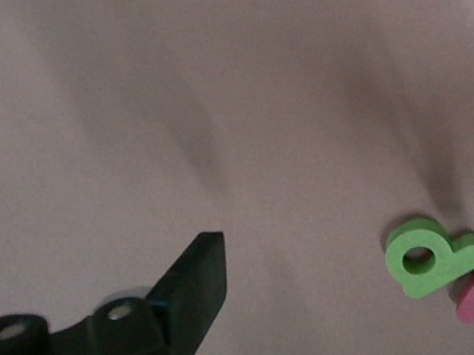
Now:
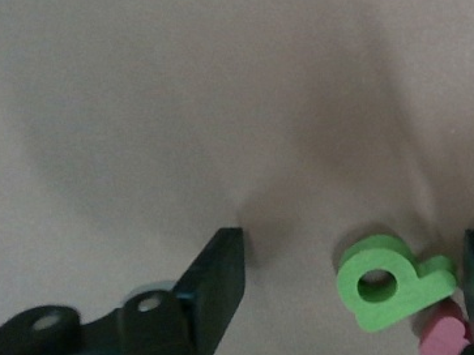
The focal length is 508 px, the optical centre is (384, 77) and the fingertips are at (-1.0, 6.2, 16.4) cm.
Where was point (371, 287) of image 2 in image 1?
[414, 262]
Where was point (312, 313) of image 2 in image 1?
[364, 284]
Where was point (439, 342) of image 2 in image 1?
[472, 305]
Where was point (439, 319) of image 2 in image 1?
[472, 286]
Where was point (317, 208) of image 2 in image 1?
[361, 194]
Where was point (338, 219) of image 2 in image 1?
[383, 205]
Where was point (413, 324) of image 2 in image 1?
[450, 291]
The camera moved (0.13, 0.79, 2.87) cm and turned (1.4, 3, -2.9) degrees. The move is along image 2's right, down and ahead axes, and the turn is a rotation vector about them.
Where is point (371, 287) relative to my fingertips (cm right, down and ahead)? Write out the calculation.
Same point in image 1: (414, 262)
Lens distortion: small, but the shift is too small to rely on once the turn is undone
Depth by eye ≈ 14.8 cm
Right of the camera = (x − centre x) × depth / focal length = (371 − 384) × 14.8 / 508 = -0.4 cm
Down from the camera = (y − centre y) × depth / focal length = (287 − 77) × 14.8 / 508 = 6.1 cm
Offset = (right, down, depth) − fingertips = (-0.4, 6.1, 14.8) − (-1.0, 6.2, 16.4) = (0.6, -0.1, -1.6) cm
Between the fingers? yes
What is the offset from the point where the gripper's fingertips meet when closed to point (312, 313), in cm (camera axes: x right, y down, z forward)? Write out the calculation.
Same point in image 1: (364, 284)
Lens distortion: small
With the camera's turn undone = (364, 284) rotated by (-1.4, -3, 2.9) degrees = (326, 298)
Parallax in y = 298 − 313 = -15 px
Pixels from centre = 298 − 77 = 221 px
Depth = (focal length × move down − pixels from centre × move ahead) / parallax = (508 × 0.79 − 221 × 2.87) / (-15) = (401.32 − 634.27) / (-15) = -232.95 / (-15) = 15.5 cm
Right of the camera = (x − centre x) × depth / focal length = (312 − 384) × 15.5 / 508 = -2.2 cm
Down from the camera = (y − centre y) × depth / focal length = (313 − 77) × 15.5 / 508 = 7.2 cm
Offset = (right, down, depth) − fingertips = (-2.2, 7.2, 15.5) − (-1.0, 6.2, 16.4) = (-1.2, 1.0, -0.9) cm
Between the fingers? yes
